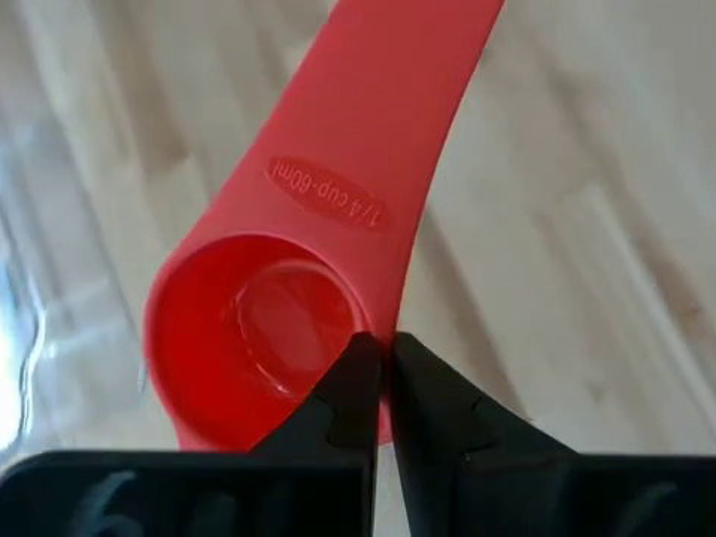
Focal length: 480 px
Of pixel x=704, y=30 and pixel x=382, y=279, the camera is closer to pixel x=382, y=279.
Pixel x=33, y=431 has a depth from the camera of 35.0 cm.
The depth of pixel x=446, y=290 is 28.6 cm.
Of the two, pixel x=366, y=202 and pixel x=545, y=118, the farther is pixel x=545, y=118.
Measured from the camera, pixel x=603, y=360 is 26.4 cm away.
